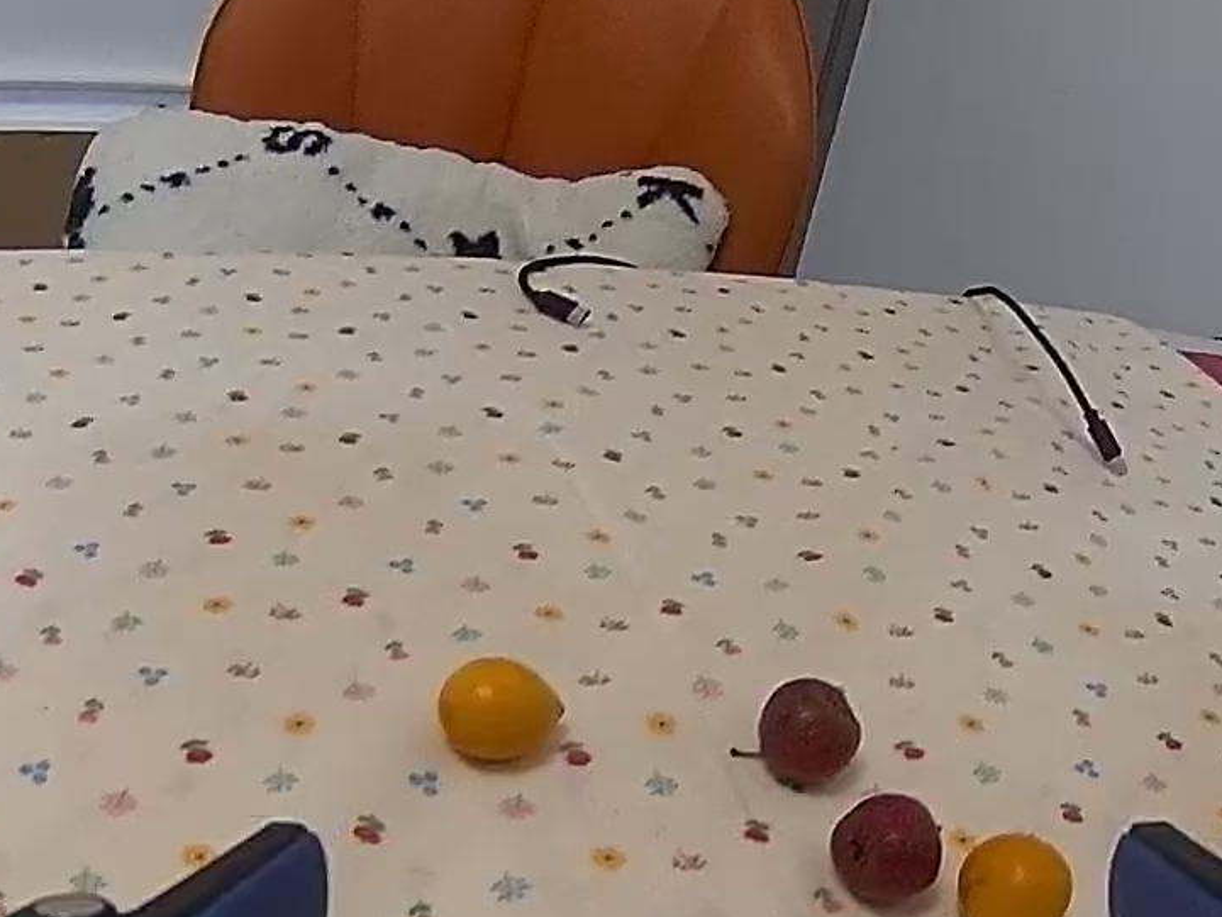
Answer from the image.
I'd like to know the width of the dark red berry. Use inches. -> 1.0 inches
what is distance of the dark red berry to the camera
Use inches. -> 11.5 inches
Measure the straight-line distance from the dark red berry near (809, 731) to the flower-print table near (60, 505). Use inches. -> 8.5 inches
